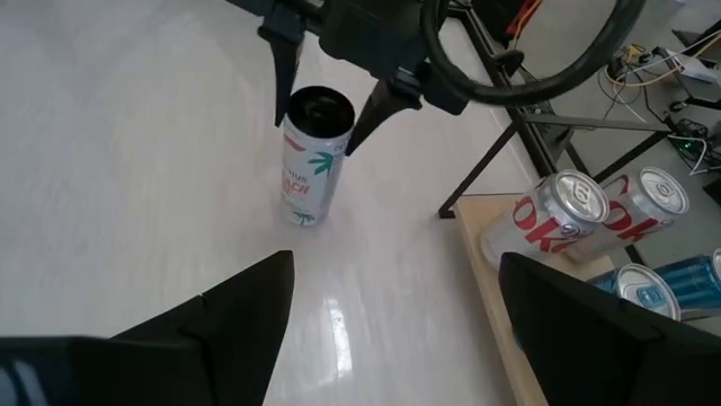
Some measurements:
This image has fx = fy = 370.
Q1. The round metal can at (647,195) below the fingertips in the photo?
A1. Nope.

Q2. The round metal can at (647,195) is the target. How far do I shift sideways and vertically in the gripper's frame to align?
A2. Right 26.3 centimetres and down 5.9 centimetres.

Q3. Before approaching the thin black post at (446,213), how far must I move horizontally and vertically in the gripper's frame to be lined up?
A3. Right 9.7 centimetres and down 12.5 centimetres.

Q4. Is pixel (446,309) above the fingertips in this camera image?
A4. Nope.

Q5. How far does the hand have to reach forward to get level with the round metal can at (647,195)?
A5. 23.6 centimetres.

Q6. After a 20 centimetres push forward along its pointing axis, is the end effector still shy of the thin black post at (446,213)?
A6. Yep.

